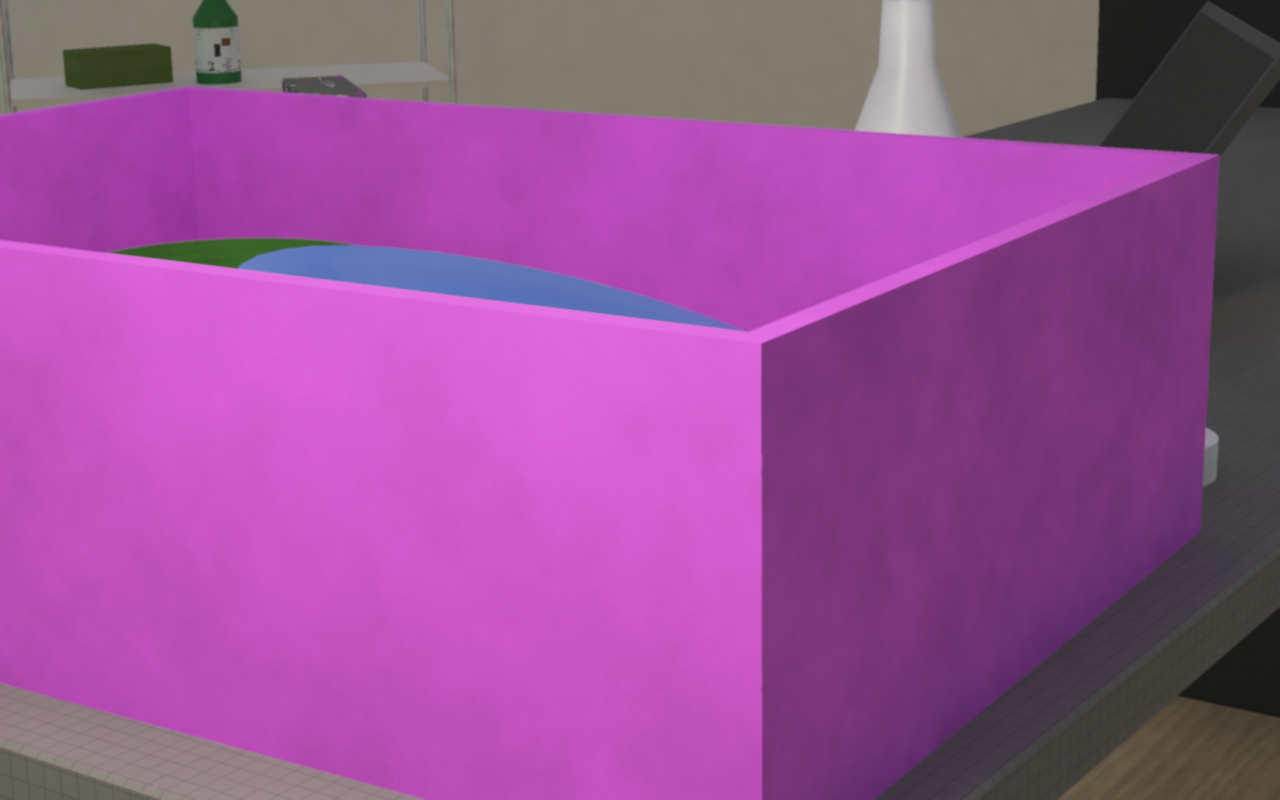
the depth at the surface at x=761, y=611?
64.6 cm

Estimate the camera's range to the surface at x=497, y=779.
71.6 cm

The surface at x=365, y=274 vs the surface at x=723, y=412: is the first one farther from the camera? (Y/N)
Y

